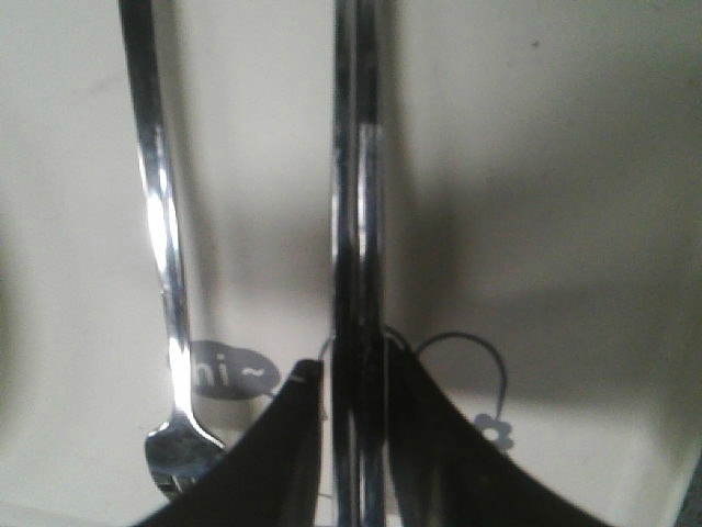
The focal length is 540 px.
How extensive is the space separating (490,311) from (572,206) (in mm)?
29

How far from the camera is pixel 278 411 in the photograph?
9.0cm

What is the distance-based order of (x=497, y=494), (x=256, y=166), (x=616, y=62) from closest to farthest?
(x=497, y=494), (x=616, y=62), (x=256, y=166)

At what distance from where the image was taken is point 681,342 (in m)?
0.119

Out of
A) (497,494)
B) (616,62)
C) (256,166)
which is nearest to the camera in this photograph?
(497,494)

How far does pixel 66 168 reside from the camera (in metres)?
0.133

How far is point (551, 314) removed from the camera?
12.3 centimetres

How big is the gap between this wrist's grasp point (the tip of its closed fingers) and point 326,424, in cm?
2.7

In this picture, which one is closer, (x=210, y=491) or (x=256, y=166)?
(x=210, y=491)

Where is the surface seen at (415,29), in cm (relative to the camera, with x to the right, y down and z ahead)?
(1.3, -4.4, 10.8)

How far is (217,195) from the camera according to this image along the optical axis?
0.422 feet

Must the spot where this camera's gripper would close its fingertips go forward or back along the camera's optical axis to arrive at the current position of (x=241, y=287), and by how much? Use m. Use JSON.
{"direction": "forward", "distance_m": 0.020}

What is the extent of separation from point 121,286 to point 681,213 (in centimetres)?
13.2

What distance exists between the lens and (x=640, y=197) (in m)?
0.111

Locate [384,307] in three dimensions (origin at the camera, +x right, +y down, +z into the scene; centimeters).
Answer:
(0.9, 1.4, 12.9)

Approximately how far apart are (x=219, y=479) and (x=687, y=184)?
0.102 m

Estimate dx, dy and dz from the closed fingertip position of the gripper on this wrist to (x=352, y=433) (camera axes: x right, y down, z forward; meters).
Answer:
(-0.002, 0.010, 0.009)

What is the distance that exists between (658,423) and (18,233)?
0.541 feet

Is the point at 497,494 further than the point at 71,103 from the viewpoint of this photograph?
No

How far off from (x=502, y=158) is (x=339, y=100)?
1.43 inches

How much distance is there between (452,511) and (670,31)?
92mm

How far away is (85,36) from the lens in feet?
0.394

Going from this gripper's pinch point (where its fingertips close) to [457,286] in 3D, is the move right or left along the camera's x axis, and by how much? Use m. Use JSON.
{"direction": "right", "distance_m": 0.023}

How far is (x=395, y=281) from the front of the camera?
5.03 inches

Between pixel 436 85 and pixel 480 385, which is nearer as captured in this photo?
pixel 436 85

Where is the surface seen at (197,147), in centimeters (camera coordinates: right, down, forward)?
(-3.5, -2.4, 12.5)

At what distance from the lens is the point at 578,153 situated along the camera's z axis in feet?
0.362
